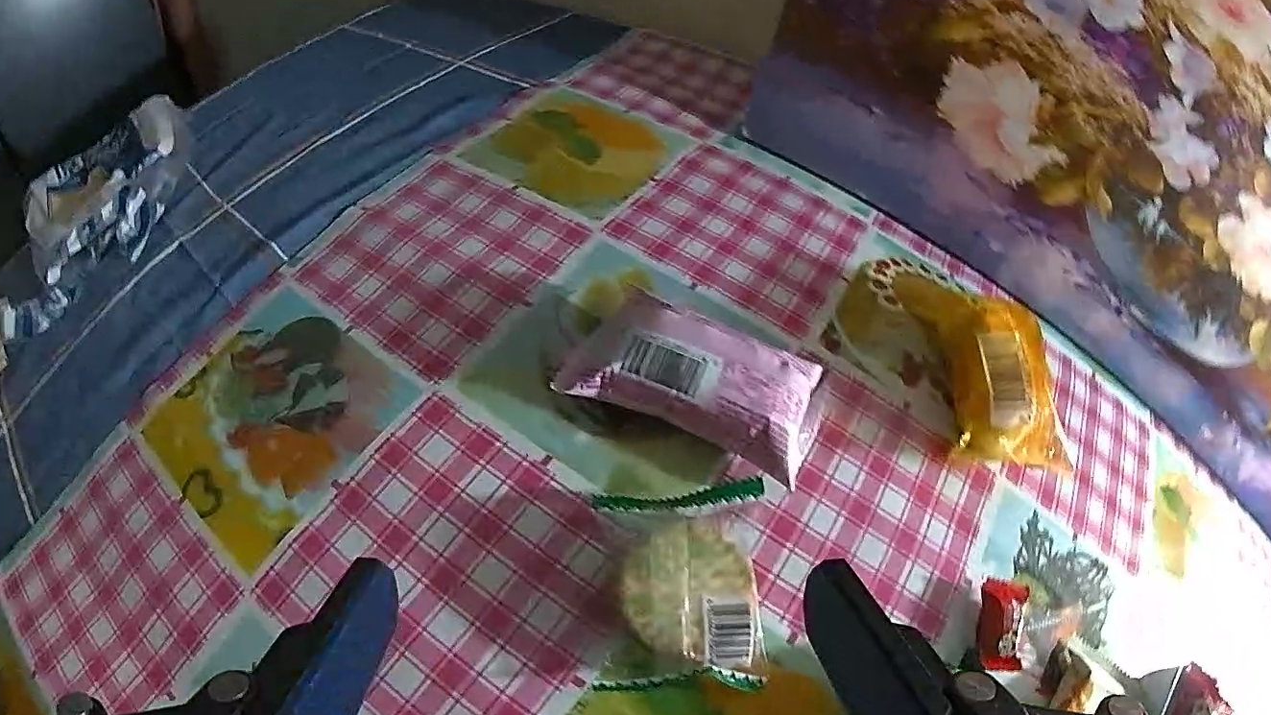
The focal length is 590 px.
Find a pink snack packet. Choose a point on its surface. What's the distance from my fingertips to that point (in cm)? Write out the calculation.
Where the fingertips would meet: pixel (595, 561), depth: about 13.1 cm
Pink snack packet: pixel (665, 361), depth: about 22.8 cm
Ahead = object depth - fingertip depth = 22.8 - 13.1 = 9.7 cm
Right of the fingertips: about 2.7 cm
Down from the fingertips: about -5.3 cm
Total distance = sqrt(ahead^2 + right^2 + down^2) = sqrt(9.7^2 + 2.7^2 + (-5.3)^2) = 11.4 cm
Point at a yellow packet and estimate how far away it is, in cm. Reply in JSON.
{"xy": [991, 340], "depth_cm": 23.5}
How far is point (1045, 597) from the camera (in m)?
0.212
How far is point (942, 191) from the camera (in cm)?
30.4
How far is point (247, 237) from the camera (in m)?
0.306
